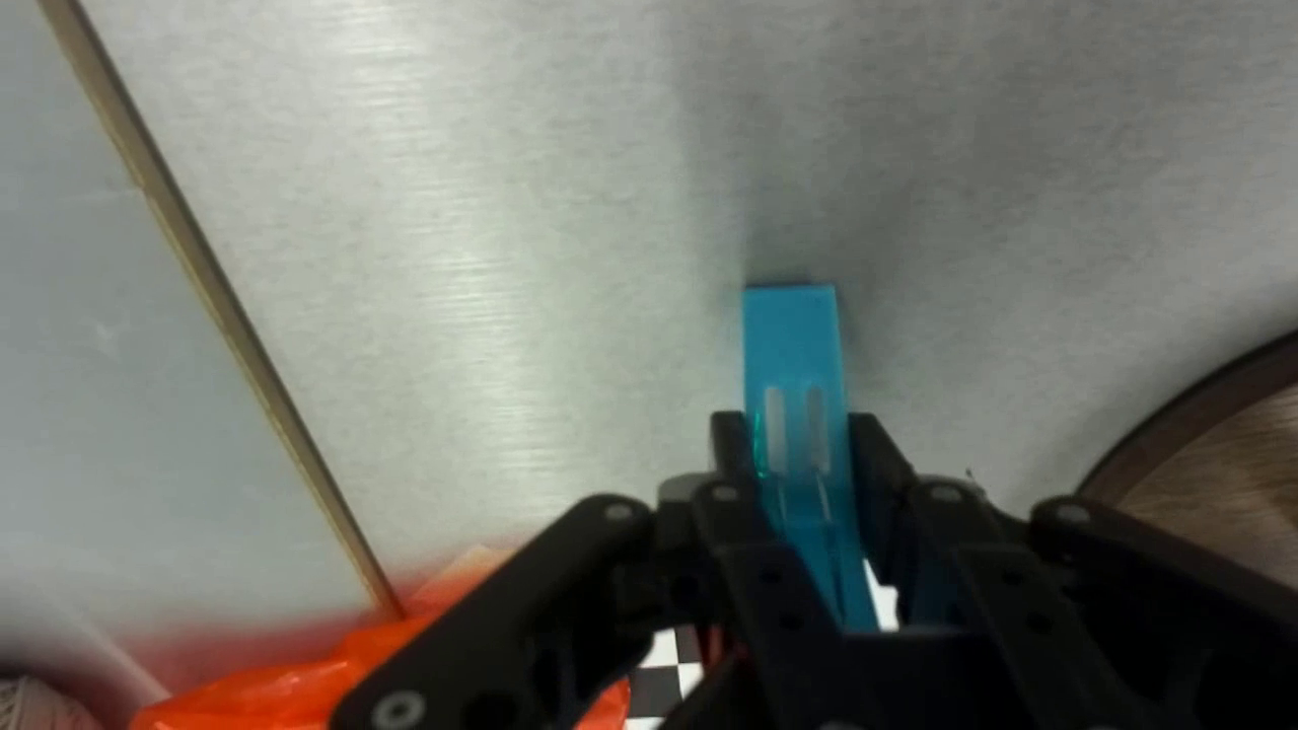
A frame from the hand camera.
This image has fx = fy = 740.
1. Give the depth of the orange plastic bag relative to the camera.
0.241 meters.
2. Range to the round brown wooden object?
0.194 meters.
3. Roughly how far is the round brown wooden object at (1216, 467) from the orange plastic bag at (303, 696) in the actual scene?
0.276 meters.
